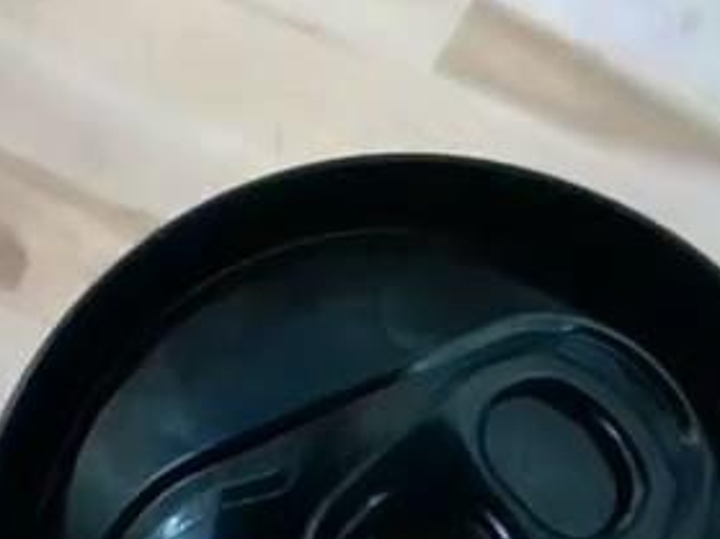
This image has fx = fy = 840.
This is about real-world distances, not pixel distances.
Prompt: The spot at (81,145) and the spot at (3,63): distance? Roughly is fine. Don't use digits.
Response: four centimetres

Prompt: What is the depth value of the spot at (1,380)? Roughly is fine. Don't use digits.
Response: twenty-three centimetres

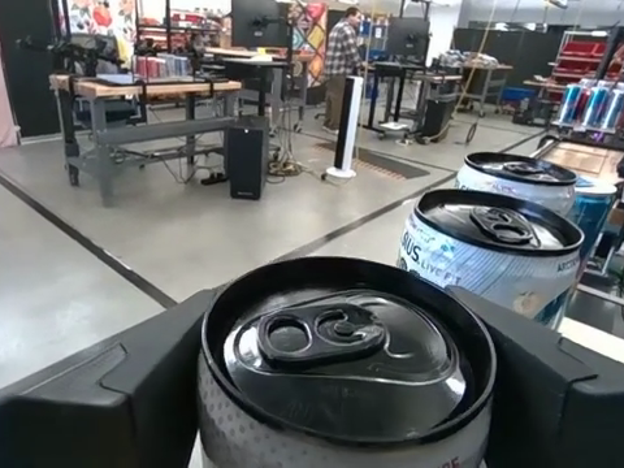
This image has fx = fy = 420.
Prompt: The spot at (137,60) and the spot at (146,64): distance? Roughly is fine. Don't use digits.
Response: eight centimetres

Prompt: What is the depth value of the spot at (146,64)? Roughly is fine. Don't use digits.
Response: three hundred ten centimetres

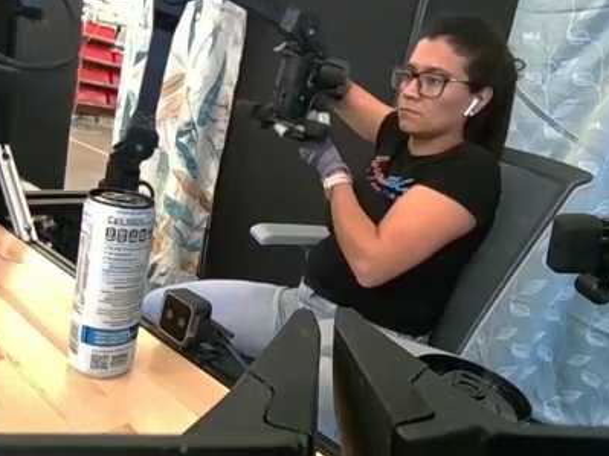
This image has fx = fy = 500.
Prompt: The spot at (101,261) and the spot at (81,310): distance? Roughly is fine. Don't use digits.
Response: five centimetres

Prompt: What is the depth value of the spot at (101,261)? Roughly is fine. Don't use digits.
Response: thirty-nine centimetres

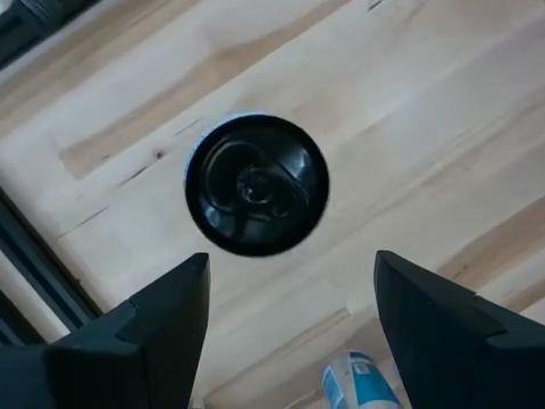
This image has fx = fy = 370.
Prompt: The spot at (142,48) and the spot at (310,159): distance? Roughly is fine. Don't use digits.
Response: nineteen centimetres

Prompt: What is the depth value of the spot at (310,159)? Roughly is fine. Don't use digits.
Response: fourteen centimetres

